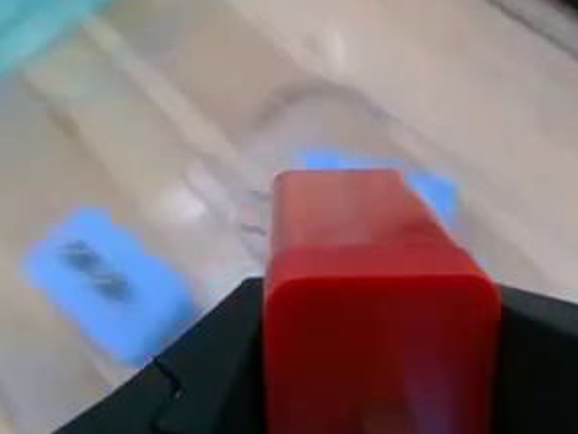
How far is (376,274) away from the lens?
0.077 meters

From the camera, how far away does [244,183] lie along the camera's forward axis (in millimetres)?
262

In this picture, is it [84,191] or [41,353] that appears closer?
[41,353]

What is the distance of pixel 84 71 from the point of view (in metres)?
0.291

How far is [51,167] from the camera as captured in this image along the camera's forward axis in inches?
10.75

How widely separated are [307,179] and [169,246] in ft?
0.469

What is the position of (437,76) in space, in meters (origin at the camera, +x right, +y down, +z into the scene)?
(0.062, -0.059, 0.272)

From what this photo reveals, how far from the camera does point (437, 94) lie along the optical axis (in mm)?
269

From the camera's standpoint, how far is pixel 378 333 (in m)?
0.077

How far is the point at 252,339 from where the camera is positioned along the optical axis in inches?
3.17

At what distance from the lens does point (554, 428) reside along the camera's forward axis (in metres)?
0.068

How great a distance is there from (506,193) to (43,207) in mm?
182

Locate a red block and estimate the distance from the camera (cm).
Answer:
(380, 339), 7.7 cm

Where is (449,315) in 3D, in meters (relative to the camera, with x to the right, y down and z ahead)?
(0.019, 0.011, 0.077)

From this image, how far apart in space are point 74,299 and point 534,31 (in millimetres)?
215

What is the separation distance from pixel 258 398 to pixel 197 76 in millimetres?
222

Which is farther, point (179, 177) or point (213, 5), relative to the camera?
point (213, 5)

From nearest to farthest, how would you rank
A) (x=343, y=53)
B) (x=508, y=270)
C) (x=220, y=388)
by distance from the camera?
1. (x=220, y=388)
2. (x=508, y=270)
3. (x=343, y=53)
